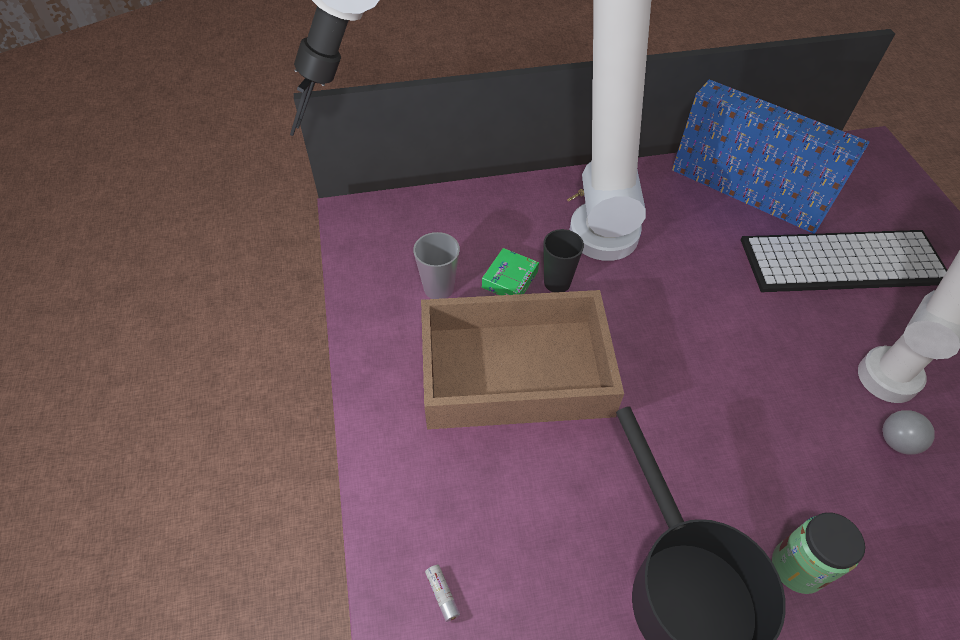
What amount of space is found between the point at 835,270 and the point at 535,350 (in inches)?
23.05

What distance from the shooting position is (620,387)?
3.296 feet

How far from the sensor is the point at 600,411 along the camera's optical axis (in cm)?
103.8

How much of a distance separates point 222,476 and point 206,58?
1.937 metres

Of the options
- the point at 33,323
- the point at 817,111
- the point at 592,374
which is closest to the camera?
the point at 592,374

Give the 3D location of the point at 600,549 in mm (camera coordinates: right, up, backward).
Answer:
(170, -323, -936)

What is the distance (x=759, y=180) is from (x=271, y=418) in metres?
1.350

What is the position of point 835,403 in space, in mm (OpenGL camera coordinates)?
(577, -135, -1078)

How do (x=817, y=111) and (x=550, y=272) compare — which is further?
(x=817, y=111)

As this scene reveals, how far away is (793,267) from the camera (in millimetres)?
1226

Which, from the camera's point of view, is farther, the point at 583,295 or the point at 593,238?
the point at 593,238

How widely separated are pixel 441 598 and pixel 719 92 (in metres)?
1.015

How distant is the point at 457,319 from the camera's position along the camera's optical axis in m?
1.129

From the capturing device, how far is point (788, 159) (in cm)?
122.8

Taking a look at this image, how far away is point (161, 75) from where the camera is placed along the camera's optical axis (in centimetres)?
274.9

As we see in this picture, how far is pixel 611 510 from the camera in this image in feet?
3.180

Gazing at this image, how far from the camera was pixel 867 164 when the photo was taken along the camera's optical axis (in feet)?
4.665
